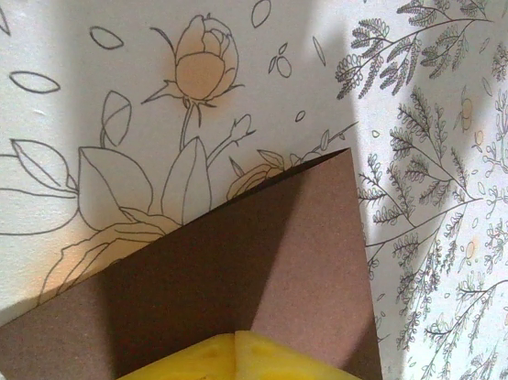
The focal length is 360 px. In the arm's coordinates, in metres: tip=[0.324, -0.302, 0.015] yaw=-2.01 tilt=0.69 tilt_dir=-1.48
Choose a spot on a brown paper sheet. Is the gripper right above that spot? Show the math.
Brown paper sheet: at (271, 265)
Going straight down, the gripper lands at: (232, 348)
Offset right in the image ≈ 0.012 m
Offset up in the image ≈ 0.021 m
Image right, in the arm's axes = (cos(yaw), sin(yaw)) = (cos(-2.01), sin(-2.01)) = (-0.425, -0.905)
Image up, in the arm's axes = (-sin(yaw), cos(yaw)) = (0.905, -0.425)
Move = offset right · image right + offset up · image up = 0.012 · (-0.425, -0.905) + 0.021 · (0.905, -0.425) = (0.014, -0.020) m
Target = tip + move = (0.324, -0.302) + (0.014, -0.020) = (0.338, -0.322) m
Distance to move = √(0.014² + (-0.020)²) = 0.024 m
Lined up (within 0.02 m)? 0.024 ≥ 0.02, so no
